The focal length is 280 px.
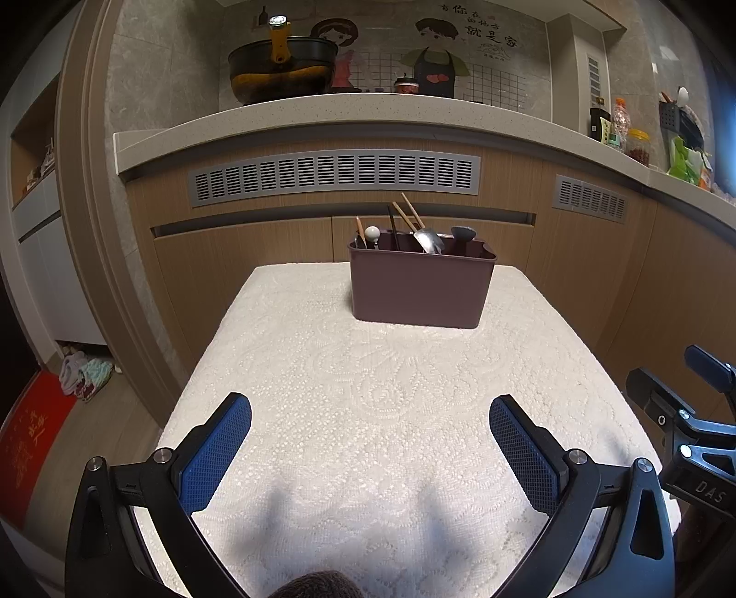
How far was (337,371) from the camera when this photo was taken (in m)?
0.309

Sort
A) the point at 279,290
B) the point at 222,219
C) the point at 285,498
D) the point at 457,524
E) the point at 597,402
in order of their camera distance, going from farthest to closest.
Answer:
the point at 222,219 → the point at 279,290 → the point at 597,402 → the point at 285,498 → the point at 457,524

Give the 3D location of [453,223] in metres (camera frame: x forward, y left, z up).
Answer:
(0.537, -0.172, 0.177)

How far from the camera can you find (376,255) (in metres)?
0.337

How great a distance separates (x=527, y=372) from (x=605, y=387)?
12.3 centimetres

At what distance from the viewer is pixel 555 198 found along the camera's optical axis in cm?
49.7

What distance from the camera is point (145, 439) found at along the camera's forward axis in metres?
0.636

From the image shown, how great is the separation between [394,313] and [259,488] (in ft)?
0.884

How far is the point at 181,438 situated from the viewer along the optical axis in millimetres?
218

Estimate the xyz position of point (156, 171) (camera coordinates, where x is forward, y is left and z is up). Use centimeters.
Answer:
(43.4, 46.6, 30.6)

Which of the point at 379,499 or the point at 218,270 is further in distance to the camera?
the point at 218,270

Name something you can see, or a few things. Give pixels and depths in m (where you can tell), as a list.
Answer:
- white-tipped utensil (373, 235): 0.382 m
- maroon utensil caddy (421, 288): 0.352 m
- grey vent grille (334, 175): 0.481 m
- white lace cloth (391, 414)
- metal spoon (428, 242): 0.374 m

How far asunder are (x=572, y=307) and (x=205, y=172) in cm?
97.1

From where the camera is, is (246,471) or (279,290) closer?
(246,471)

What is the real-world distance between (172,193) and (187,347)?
43.4 centimetres

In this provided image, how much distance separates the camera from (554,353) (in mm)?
326

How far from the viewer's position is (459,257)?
12.68 inches

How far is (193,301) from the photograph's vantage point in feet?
2.004
